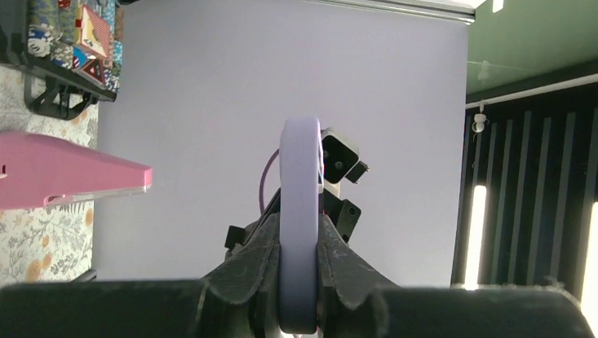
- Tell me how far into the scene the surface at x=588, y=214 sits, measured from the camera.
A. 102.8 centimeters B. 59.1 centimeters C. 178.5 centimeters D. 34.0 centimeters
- C
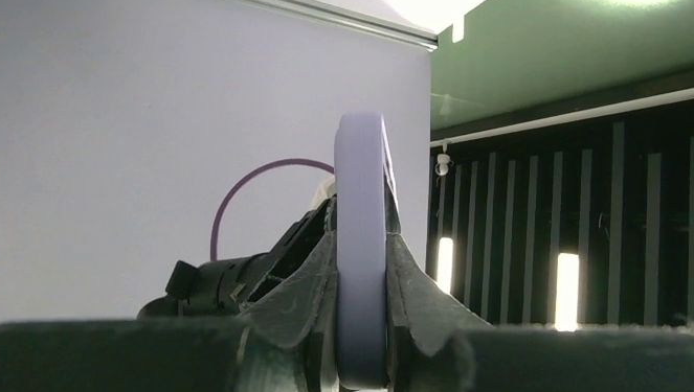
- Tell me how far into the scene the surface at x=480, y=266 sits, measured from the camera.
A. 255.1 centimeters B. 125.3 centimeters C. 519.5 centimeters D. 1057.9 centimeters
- A
